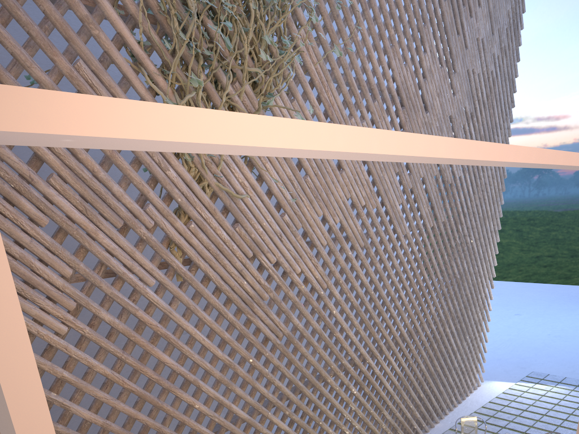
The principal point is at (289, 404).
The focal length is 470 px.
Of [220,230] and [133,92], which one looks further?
[133,92]

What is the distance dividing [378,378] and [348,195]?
1217 mm

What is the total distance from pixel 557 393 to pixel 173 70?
4.57m

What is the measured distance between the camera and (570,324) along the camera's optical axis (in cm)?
725

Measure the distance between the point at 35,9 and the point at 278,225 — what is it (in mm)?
1772

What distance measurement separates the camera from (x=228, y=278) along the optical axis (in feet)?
6.30

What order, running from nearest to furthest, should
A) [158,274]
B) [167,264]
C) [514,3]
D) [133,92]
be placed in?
[158,274], [167,264], [133,92], [514,3]

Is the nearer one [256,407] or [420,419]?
[256,407]

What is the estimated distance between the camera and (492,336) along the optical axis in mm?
6837

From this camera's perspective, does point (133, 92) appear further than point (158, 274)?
Yes

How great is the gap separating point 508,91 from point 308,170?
2922mm

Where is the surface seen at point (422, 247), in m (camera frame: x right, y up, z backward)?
(0.93, 1.10, -3.25)

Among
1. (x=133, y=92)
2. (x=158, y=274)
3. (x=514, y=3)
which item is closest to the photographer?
(x=158, y=274)

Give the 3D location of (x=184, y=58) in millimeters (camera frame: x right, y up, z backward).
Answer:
(-360, 1179, -1587)

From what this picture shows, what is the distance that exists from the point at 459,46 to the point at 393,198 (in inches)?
48.9

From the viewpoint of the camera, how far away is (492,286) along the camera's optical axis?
4.68 m

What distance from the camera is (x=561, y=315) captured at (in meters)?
7.82

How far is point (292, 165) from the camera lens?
2080 mm

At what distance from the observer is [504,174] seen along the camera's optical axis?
4289mm

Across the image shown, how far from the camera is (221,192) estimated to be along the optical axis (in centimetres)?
181

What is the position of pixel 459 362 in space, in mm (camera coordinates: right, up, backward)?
(1600, 390, -4381)

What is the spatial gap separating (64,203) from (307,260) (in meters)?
1.20

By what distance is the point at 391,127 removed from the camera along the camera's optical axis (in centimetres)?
275
